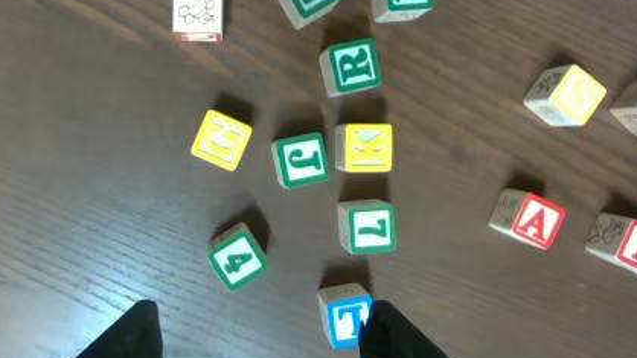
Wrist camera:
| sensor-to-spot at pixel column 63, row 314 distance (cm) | 31.9 |
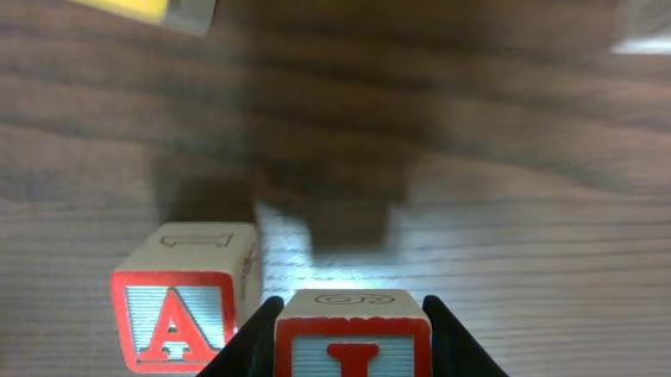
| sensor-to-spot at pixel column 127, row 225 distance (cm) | 11.9 |
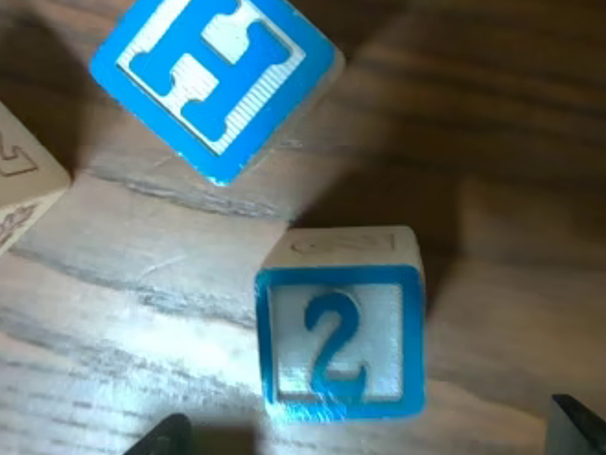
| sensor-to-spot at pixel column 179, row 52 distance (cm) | 9.9 |
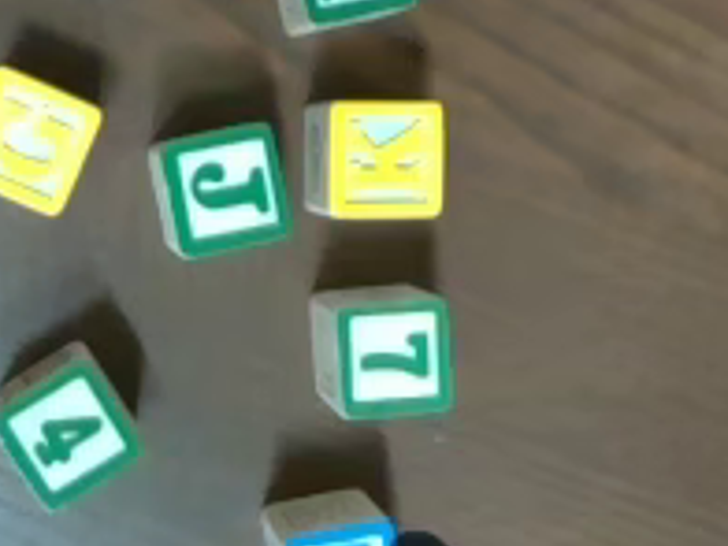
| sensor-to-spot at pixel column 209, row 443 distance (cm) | 34.6 |
